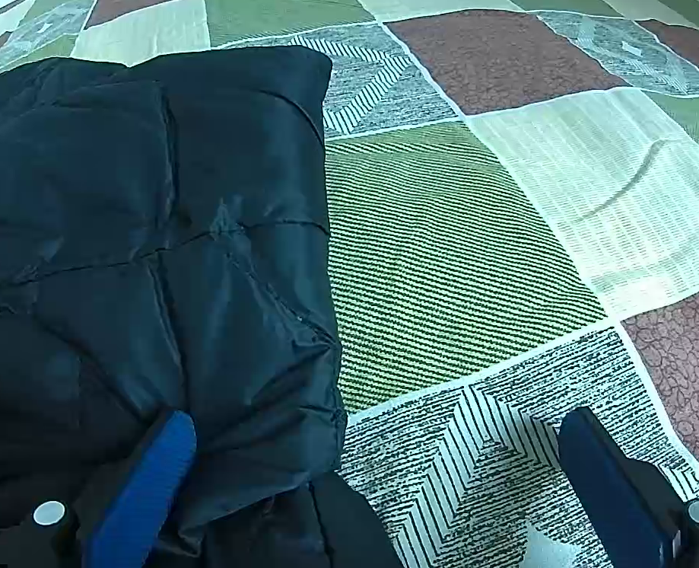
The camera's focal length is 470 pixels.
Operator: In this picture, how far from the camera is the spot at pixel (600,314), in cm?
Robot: 12.3 centimetres
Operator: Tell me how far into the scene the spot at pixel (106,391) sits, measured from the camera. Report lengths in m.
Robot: 0.104 metres
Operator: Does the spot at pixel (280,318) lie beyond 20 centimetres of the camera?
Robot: Nope
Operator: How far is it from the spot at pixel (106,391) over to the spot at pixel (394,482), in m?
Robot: 0.074 metres
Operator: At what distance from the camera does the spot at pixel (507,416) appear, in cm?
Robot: 11.0 centimetres
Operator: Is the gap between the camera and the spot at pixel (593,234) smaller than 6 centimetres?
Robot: Nope
